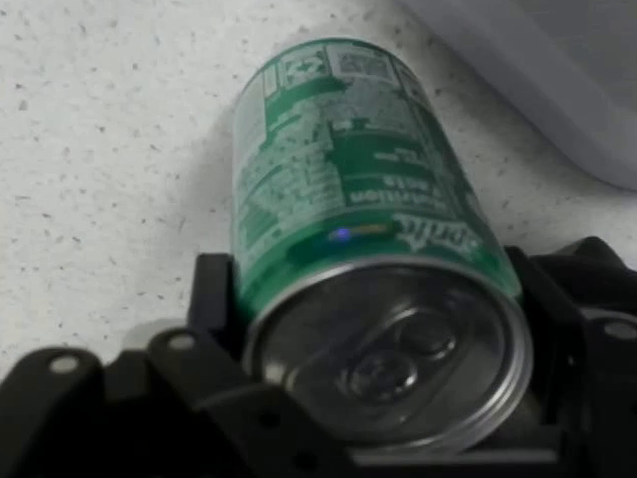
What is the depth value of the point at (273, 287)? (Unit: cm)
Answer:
13.9
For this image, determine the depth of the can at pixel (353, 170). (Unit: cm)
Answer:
15.1
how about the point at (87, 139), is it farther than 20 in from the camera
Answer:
No.
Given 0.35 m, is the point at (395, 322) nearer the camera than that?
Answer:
Yes.
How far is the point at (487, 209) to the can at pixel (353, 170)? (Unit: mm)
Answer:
135
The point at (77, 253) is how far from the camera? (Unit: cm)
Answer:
27.0
